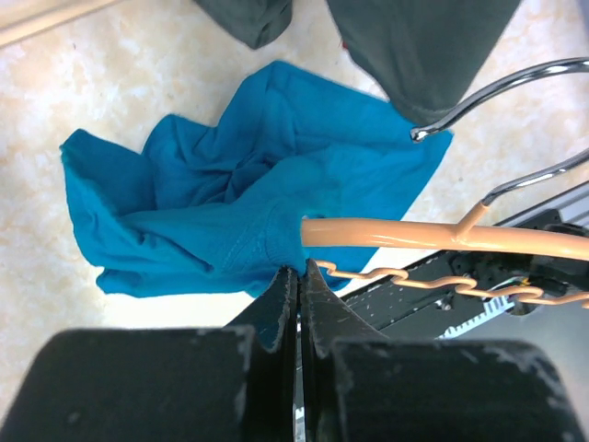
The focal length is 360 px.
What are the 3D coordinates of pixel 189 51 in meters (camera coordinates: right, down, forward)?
(-0.143, -0.220, 0.462)

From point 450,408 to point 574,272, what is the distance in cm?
47.2

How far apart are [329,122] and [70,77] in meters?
0.329

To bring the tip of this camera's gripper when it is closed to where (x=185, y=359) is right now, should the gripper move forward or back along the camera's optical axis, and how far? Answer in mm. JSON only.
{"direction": "back", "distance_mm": 117}

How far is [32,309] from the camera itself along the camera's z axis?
449 millimetres

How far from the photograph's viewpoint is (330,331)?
0.255 feet

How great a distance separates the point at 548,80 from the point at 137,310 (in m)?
0.694

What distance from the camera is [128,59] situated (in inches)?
17.72

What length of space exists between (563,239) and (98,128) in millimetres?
487

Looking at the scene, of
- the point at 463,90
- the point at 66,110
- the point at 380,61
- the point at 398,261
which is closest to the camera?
the point at 463,90

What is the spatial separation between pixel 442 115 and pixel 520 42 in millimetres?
446

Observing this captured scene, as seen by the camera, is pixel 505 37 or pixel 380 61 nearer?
pixel 380 61

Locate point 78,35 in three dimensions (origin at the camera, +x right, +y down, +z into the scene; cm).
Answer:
(-27.2, -22.9, 43.8)

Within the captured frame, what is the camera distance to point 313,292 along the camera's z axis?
4.17 inches

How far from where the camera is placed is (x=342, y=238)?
0.497ft

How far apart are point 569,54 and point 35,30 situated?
0.750 meters

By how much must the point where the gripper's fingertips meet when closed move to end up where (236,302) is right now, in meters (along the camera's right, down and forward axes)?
(-0.088, 0.092, 0.344)

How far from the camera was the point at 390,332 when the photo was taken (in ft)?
1.734

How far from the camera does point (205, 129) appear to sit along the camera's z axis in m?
0.462

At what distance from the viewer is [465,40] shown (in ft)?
0.598

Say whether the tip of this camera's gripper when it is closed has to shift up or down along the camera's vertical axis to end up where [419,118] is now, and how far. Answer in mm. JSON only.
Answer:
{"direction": "up", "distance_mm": 88}

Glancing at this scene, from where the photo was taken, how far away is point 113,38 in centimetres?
44.5

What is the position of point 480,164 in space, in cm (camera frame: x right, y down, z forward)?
(27.6, -8.7, 54.4)

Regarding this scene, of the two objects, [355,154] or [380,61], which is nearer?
[380,61]

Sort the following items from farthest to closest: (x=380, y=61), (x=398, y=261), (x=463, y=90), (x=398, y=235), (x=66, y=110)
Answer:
(x=398, y=261), (x=66, y=110), (x=380, y=61), (x=463, y=90), (x=398, y=235)

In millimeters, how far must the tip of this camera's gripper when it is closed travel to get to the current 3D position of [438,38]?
148

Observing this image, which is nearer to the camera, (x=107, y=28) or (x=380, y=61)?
(x=380, y=61)
